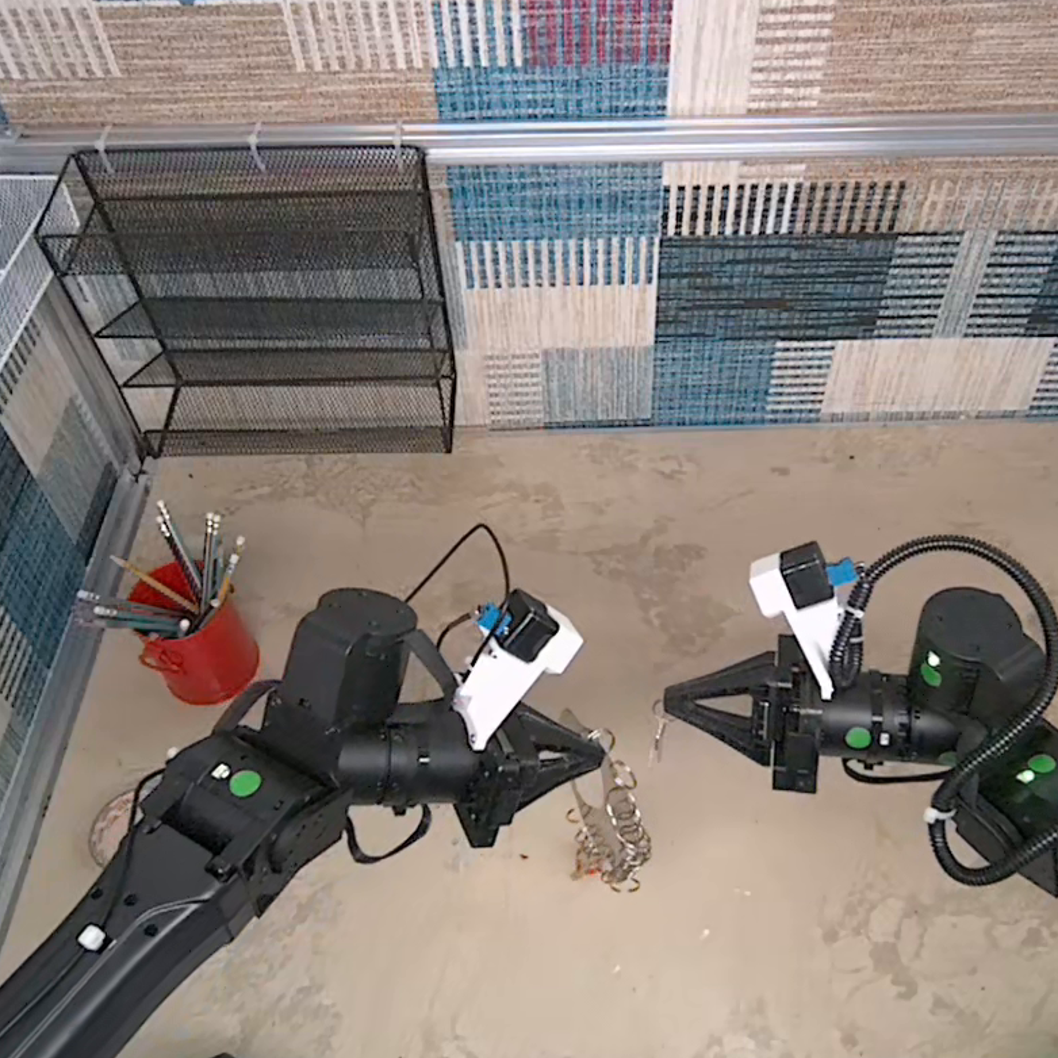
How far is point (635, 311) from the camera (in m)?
1.14
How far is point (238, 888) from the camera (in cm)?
49.5
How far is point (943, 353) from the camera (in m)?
1.20
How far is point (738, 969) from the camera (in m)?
0.84
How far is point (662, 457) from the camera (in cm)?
121.3
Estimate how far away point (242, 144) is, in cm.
93.3
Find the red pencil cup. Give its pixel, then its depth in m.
(200, 639), 0.919 m
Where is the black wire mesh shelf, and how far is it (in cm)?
(294, 299), 111.5 cm
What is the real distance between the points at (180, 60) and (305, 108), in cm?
11.0
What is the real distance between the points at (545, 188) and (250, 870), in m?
0.74
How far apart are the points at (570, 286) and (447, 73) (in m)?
0.27
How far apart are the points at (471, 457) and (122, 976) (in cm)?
82.3
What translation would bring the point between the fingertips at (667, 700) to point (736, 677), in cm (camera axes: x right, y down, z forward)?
4.4, -1.8, -2.0
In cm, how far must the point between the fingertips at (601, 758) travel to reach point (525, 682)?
10.6
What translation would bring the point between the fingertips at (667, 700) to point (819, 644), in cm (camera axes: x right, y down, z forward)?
9.3, -4.2, -4.5
